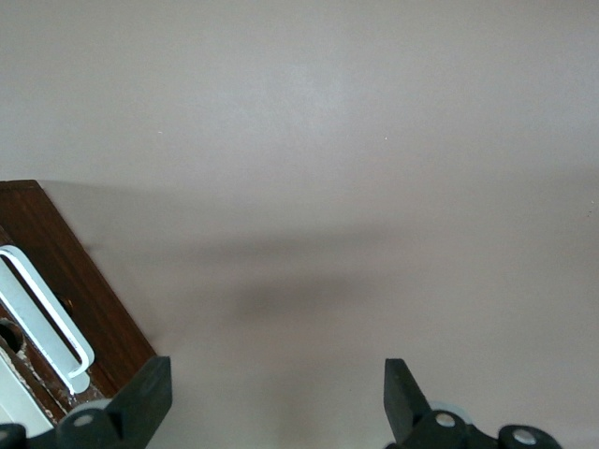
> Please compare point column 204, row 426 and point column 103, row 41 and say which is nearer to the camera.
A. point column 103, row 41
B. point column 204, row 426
A
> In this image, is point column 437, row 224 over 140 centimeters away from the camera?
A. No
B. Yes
A
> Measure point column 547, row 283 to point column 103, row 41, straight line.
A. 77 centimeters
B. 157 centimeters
A
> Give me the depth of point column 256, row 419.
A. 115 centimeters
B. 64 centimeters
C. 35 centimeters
B
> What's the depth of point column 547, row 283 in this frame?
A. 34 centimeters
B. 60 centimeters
B
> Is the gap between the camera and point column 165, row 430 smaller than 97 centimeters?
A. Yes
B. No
A
